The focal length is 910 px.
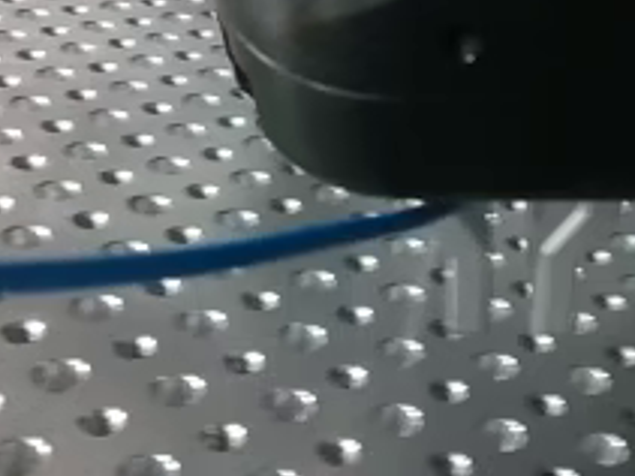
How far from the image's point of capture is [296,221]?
22.1 cm

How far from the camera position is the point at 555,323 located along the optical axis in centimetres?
19.4

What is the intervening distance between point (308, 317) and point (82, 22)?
16.0cm

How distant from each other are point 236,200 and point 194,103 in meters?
0.056

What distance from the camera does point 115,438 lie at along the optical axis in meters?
0.156

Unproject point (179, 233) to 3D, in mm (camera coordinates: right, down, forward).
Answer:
(-31, -1, 211)

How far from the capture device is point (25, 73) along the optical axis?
268 millimetres

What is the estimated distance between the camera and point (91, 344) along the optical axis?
17.5cm

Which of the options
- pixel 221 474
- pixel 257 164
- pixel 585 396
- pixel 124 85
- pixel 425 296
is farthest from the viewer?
pixel 124 85

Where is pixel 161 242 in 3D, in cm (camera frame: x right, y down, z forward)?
(-3.4, 0.1, 20.6)

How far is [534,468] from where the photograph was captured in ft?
0.526

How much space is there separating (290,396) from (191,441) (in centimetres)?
2.1

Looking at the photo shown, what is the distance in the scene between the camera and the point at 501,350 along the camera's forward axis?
0.188 metres

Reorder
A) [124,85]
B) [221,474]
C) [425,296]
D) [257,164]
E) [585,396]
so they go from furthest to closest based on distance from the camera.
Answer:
1. [124,85]
2. [257,164]
3. [425,296]
4. [585,396]
5. [221,474]

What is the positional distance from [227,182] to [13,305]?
0.066 metres

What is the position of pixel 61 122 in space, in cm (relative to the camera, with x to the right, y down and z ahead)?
(-6.5, -3.0, 24.7)

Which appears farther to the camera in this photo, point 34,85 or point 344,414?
point 34,85

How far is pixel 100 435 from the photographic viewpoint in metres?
0.156

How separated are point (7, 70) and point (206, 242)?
9.6cm

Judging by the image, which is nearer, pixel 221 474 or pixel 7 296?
pixel 221 474

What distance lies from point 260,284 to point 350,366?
0.031m

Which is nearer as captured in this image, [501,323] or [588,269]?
[501,323]

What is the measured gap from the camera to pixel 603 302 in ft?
0.685
